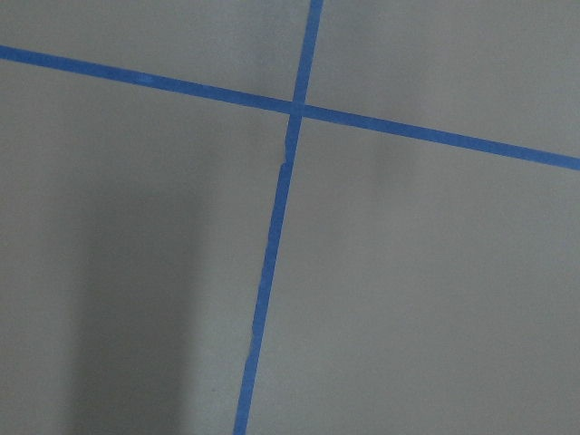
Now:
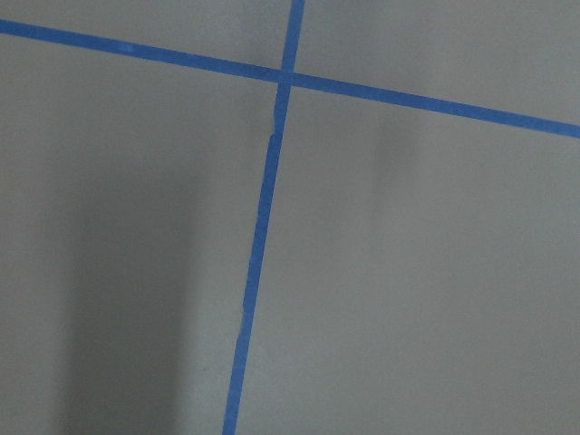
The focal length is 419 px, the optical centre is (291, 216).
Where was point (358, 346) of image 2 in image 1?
[363, 367]
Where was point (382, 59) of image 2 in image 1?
[388, 92]
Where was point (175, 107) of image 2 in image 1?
[190, 136]
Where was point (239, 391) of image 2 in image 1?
[248, 410]
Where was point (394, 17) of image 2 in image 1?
[400, 53]
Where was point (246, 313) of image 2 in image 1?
[256, 334]
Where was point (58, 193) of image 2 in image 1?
[76, 217]
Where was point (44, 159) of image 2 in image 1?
[64, 185]
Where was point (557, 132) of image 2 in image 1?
[553, 163]
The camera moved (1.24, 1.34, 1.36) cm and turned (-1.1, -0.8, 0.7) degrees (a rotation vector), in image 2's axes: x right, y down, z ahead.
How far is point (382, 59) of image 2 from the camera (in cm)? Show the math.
Match in image 1: (388, 92)
Lens distortion: small
Without the rotation = (388, 92) rotated by (1.1, 0.8, -0.7) degrees = (393, 82)
Shift in y = 82 - 59 = 23 px
Pixels from centre = 82 - 216 = -134 px
Depth = (focal length * move down - pixels from centre * move ahead) / shift = (419 * 1.34 - (-134) * 1.36) / 23 = (561.46 - (-182.24)) / 23 = 743.7 / 23 = 32.3 cm
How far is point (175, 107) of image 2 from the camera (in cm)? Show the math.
Match in image 1: (190, 136)
Lens distortion: small
Without the rotation = (190, 136) rotated by (1.1, 0.8, -0.7) degrees = (195, 129)
Shift in y = 129 - 107 = 22 px
Pixels from centre = 129 - 216 = -87 px
Depth = (focal length * move down - pixels from centre * move ahead) / shift = (419 * 1.34 - (-87) * 1.36) / 22 = (561.46 - (-118.32)) / 22 = 679.78 / 22 = 30.9 cm
